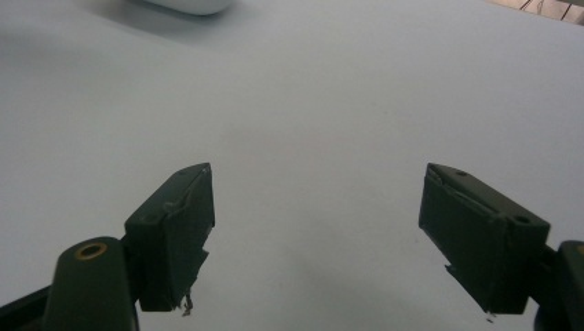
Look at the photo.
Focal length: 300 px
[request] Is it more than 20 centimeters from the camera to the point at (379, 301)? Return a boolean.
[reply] False
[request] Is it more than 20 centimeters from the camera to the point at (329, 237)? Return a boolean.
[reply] False
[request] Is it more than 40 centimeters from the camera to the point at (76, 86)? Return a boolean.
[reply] False
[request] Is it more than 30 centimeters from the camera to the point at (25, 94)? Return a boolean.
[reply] False
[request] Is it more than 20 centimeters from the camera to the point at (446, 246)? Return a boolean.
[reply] False
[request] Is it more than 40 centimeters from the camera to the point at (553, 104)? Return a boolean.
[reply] False
